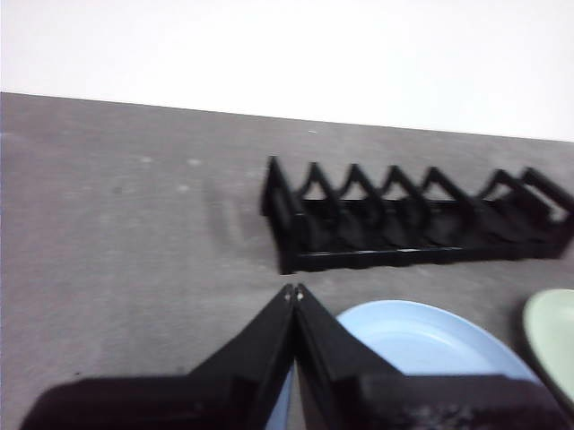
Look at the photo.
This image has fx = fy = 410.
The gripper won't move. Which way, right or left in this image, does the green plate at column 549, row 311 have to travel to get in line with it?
left
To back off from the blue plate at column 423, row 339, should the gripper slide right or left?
left
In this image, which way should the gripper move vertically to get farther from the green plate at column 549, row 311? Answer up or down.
up
